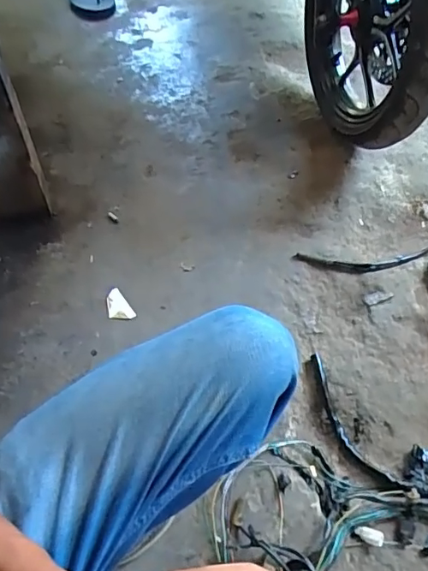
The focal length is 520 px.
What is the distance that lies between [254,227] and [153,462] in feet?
2.133

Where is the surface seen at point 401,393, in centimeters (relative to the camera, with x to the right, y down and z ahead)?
(29.8, 17.1, 82.4)

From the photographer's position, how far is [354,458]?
0.786 m

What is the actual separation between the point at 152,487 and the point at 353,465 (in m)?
0.442

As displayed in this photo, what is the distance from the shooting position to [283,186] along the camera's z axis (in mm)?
1083

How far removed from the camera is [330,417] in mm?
815

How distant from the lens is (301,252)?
97.0 centimetres

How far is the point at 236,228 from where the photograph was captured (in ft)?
3.301

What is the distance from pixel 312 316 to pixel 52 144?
27.61 inches

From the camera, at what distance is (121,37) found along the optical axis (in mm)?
1424

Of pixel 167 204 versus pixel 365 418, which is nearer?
pixel 365 418

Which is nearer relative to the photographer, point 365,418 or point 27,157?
point 365,418

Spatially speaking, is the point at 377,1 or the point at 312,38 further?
the point at 312,38

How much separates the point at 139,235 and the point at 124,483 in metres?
0.652

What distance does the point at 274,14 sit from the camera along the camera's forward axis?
146.2 centimetres

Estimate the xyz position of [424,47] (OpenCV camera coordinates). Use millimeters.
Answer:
(325, -368, 801)

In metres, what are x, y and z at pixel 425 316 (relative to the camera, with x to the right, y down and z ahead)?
(0.372, 0.054, 0.911)

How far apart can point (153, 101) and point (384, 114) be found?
0.560 metres

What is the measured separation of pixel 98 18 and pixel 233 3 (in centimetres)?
39.2

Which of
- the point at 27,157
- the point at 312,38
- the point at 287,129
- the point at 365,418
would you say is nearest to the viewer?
the point at 365,418

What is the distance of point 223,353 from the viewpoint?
0.437 m

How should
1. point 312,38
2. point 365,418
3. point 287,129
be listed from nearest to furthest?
point 365,418, point 312,38, point 287,129

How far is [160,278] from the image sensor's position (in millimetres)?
943
